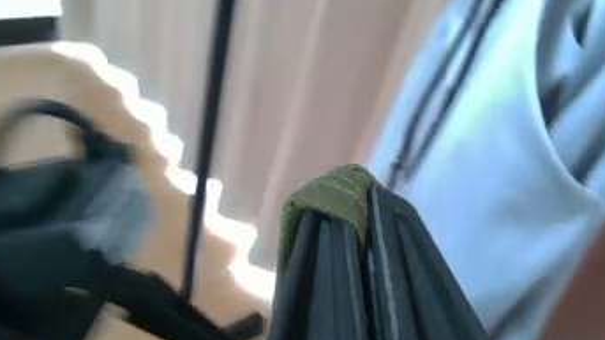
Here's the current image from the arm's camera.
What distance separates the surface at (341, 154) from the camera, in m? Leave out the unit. 0.894
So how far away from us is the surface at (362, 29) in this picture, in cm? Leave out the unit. 76.9
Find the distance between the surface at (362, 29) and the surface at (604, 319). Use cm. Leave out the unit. 45.8
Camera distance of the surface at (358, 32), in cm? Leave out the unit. 77.4
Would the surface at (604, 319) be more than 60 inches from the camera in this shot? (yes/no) no
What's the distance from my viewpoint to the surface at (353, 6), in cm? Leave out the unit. 76.0
